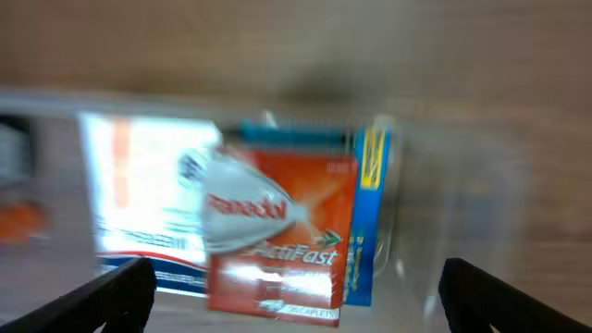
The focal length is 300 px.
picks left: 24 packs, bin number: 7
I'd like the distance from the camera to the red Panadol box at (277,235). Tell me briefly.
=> 0.141m, roughly.
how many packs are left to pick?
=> There are 24 packs left to pick.
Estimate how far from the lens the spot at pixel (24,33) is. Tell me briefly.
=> It's 0.201m away.
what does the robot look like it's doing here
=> It seems to be reaching down to pick a medicine-style pack out of a bin, or placing one there.
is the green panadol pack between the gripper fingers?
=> It's red, not green.
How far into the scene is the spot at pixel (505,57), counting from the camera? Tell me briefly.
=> About 0.176m from the camera.
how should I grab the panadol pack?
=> Grip it lightly by its sides so the carton doesn't crush, and lift it straight up clear of its neighbours.
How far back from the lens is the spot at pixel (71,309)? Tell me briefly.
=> The camera is 0.063m from the spot at pixel (71,309).
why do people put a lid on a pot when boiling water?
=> The lid traps heat and steam, so the water boils faster.
